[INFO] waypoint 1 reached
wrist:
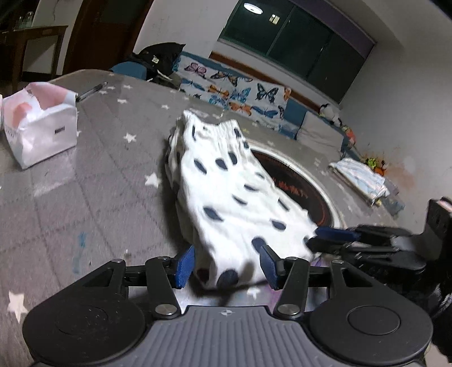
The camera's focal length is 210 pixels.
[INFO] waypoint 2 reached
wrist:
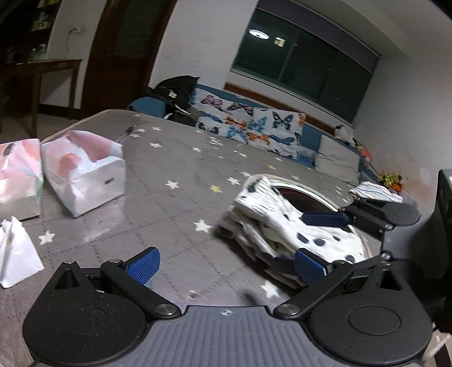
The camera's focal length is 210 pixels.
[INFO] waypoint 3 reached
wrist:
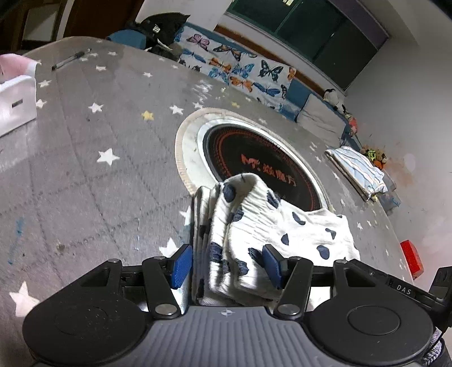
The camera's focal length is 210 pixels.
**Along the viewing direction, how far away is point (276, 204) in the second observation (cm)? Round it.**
29 centimetres.

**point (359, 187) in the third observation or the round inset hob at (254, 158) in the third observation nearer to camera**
The round inset hob at (254, 158) in the third observation.

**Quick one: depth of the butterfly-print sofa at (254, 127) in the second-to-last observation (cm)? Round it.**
192 centimetres.

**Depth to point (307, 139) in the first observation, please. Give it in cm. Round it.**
208 centimetres.

